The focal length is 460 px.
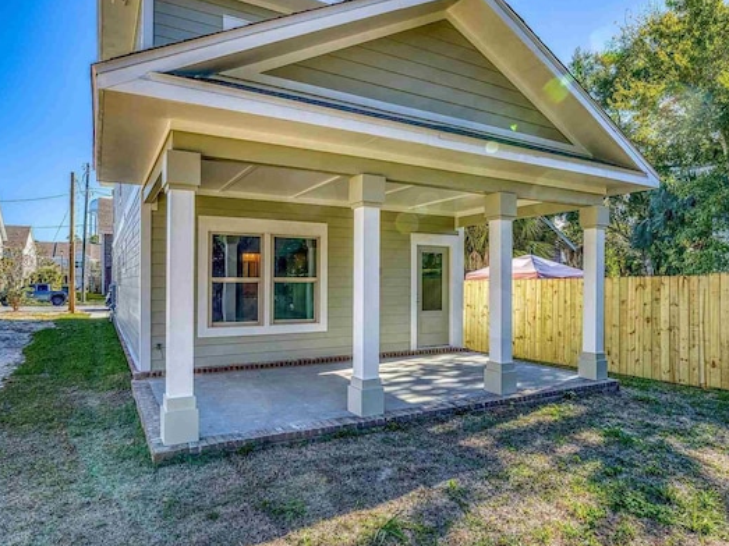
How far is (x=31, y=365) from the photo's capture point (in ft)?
27.0

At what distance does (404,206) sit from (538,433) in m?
4.81

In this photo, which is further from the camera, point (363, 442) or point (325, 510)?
point (363, 442)

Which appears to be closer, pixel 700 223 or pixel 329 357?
pixel 329 357

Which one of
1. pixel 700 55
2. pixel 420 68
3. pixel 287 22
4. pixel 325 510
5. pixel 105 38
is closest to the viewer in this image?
pixel 325 510

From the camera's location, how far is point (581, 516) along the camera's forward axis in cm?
320

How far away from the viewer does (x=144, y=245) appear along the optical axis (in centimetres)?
681

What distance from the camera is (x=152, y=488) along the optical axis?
3354 millimetres

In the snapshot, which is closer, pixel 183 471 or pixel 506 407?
pixel 183 471

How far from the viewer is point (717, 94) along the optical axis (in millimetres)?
9650

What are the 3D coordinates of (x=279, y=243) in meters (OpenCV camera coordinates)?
(-1.46, -0.51, 7.76)

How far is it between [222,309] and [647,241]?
1177 cm

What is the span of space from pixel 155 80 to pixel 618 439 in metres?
5.35

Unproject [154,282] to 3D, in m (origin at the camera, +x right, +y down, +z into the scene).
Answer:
(-3.21, 0.14, 6.82)

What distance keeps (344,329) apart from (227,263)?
2.42 meters

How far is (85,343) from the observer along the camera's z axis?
437 inches

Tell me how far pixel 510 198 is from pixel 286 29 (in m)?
3.52

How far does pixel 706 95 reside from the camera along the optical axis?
9.91 meters

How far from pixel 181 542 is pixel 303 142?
3504mm

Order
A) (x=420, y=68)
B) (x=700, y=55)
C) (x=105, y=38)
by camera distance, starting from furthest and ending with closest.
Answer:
(x=700, y=55)
(x=105, y=38)
(x=420, y=68)

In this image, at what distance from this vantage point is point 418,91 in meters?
5.37

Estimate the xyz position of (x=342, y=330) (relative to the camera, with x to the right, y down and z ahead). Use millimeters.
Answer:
(-417, 1052, 8324)

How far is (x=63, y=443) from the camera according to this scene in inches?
167
